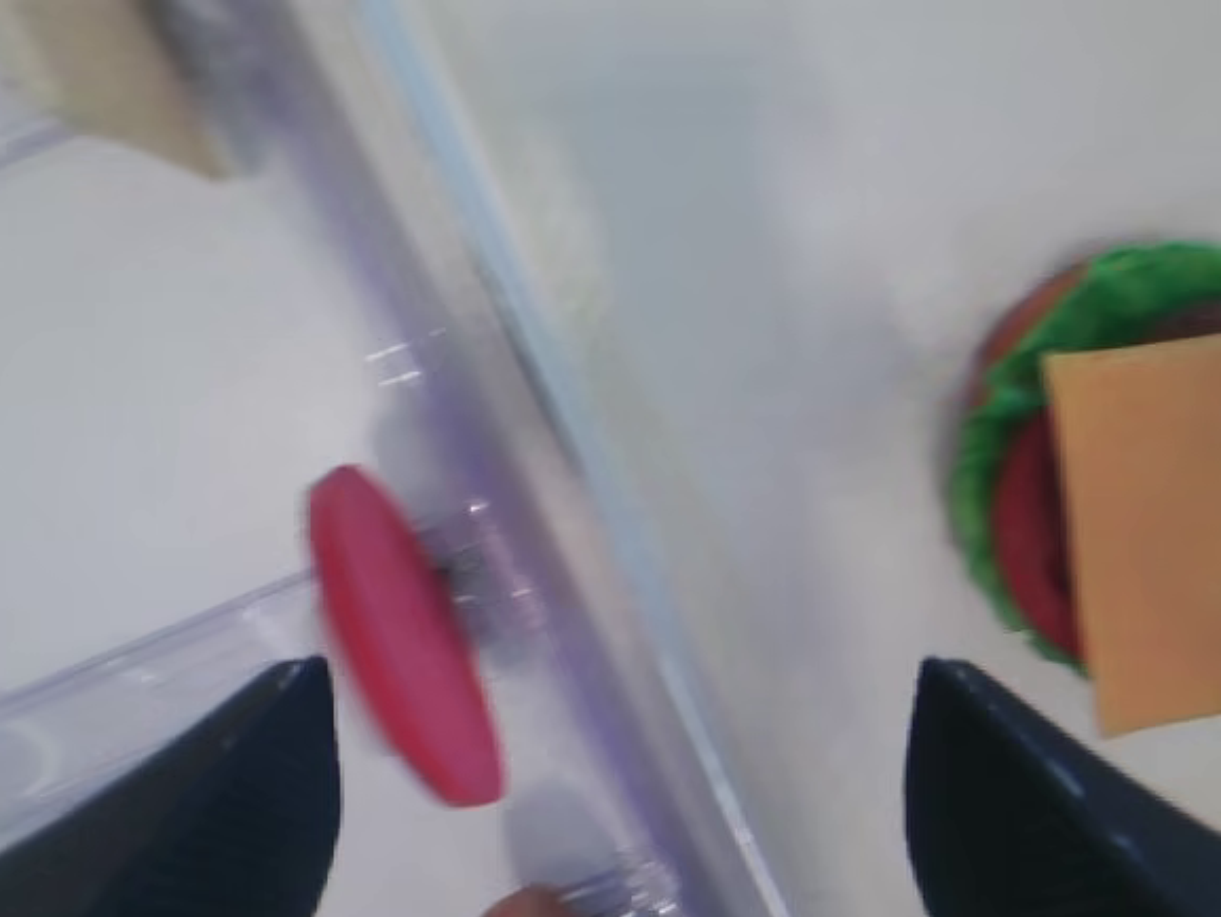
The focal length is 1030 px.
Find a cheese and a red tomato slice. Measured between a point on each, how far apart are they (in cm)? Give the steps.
Cheese: pixel (1173, 541), depth ≈ 22.3 cm
Red tomato slice: pixel (402, 634), depth ≈ 21.3 cm
Gap across the image ≈ 16.4 cm
Depth gap = 22.3 - 21.3 = 1.0 cm
Straight-line distance = √(gap across the image² + depth gap²) = √(16.4² + 1.0²) = 16.4 cm
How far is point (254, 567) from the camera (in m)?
0.272
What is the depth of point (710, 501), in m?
0.274
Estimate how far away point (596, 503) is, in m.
0.266
